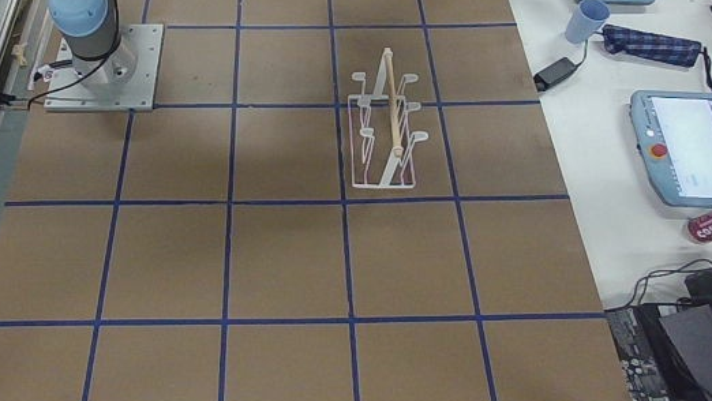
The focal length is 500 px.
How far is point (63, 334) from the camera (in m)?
0.93
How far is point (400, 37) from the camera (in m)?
1.28
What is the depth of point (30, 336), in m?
0.93
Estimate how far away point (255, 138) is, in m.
1.14
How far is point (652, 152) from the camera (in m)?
1.15
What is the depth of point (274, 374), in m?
0.90
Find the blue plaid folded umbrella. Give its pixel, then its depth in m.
(618, 40), 1.329 m
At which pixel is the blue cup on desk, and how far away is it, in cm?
(591, 14), 130.7 cm
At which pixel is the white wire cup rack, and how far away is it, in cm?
(382, 139), 113.2 cm
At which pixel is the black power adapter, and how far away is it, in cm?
(542, 79), 127.4 cm
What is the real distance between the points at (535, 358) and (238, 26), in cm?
97.6
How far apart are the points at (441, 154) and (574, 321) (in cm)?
40.1
